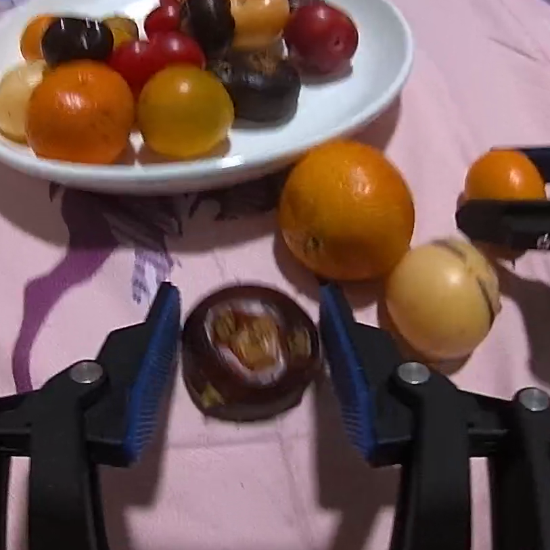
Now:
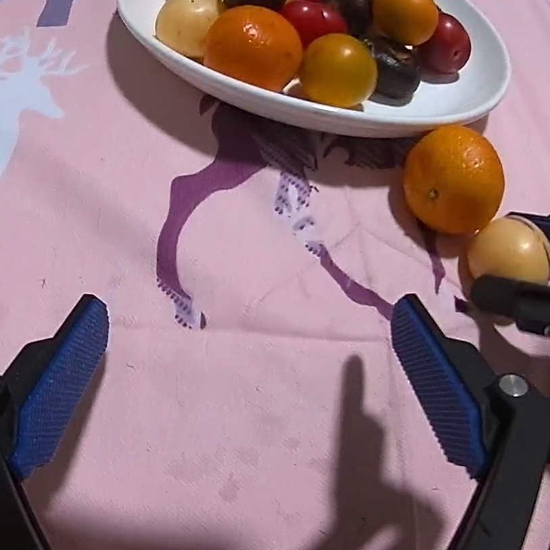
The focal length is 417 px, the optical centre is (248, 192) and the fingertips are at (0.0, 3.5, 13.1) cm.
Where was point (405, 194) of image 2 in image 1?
[287, 244]
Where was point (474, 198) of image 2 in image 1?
[367, 236]
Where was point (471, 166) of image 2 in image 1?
[353, 198]
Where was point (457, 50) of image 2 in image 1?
[338, 40]
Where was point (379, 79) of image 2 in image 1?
[237, 107]
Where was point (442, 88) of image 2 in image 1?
[330, 91]
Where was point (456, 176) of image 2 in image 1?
[333, 216]
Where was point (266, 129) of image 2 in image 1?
[118, 202]
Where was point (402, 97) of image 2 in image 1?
[279, 117]
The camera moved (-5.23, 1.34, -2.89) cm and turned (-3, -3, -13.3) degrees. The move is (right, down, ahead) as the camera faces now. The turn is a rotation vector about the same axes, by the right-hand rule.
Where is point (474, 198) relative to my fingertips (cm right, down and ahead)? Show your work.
Match in image 1: (367, 236)
Lens distortion: too large to triangulate
Depth ≈ 15.0 cm
Right of the camera ≈ 9.1 cm
Down from the camera ≈ 0.3 cm
Offset = (right, down, depth) - fingertips = (9.1, 0.3, 15.0) - (0.0, 3.5, 13.1) = (9.1, -3.2, 1.9) cm
If I closed now, would that point be between the fingertips? no
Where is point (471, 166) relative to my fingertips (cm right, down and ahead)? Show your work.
Match in image 1: (353, 198)
Lens distortion: too large to triangulate
Depth ≈ 15.0 cm
Right of the camera ≈ 8.9 cm
Down from the camera ≈ -1.0 cm
Offset = (right, down, depth) - fingertips = (8.9, -1.0, 15.0) - (0.0, 3.5, 13.1) = (8.9, -4.5, 1.9) cm
If I closed now, would that point be between the fingertips? no
